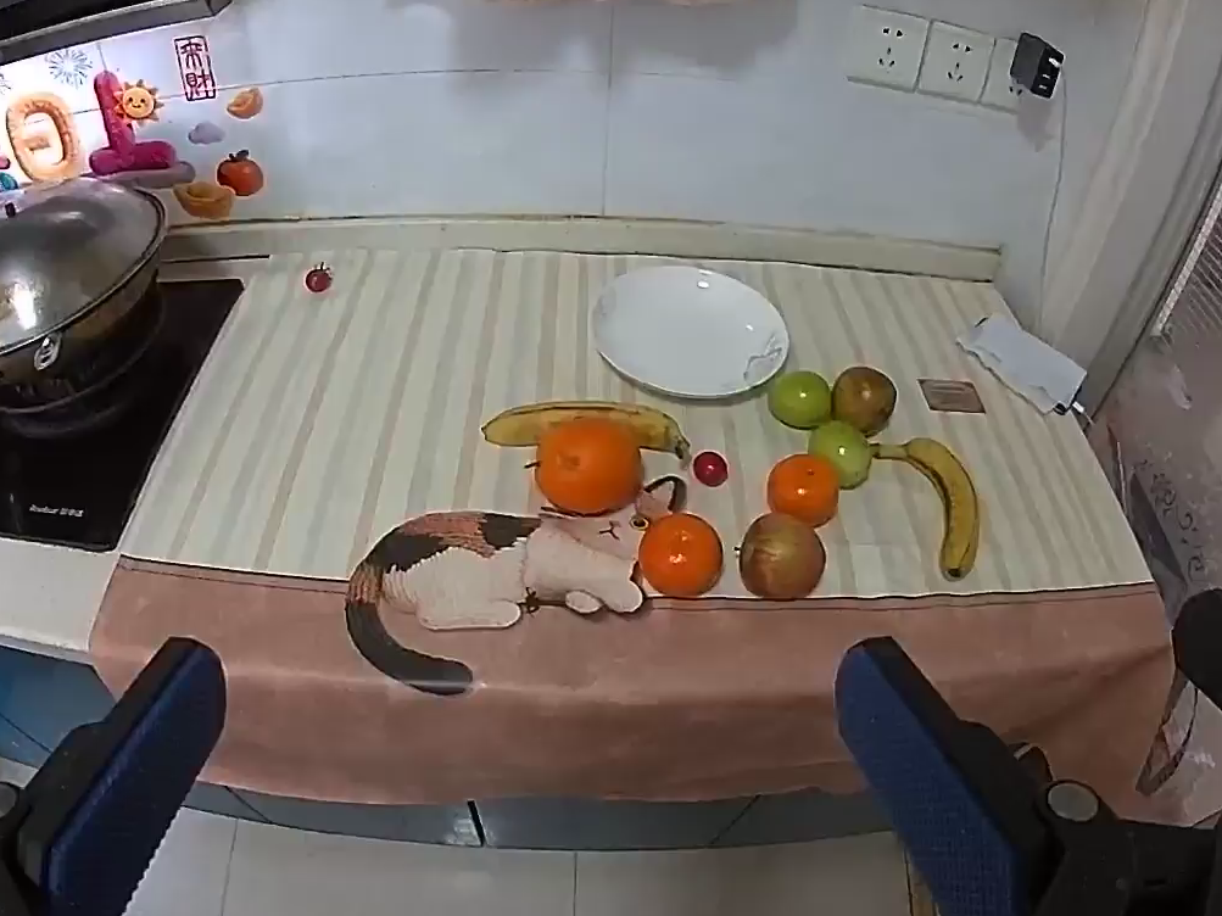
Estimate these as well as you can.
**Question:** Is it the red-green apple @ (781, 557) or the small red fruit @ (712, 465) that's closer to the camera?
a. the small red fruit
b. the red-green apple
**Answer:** b. the red-green apple

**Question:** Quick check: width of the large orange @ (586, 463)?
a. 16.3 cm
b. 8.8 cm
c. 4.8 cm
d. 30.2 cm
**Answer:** b. 8.8 cm

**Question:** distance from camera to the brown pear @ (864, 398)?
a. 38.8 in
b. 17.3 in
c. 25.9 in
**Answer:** c. 25.9 in

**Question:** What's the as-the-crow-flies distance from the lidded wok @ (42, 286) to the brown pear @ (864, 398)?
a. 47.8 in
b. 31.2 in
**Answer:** b. 31.2 in

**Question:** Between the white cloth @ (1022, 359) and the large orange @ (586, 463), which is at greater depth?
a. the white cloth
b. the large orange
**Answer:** a. the white cloth

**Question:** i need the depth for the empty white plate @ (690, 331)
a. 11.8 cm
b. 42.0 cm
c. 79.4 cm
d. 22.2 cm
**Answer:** c. 79.4 cm

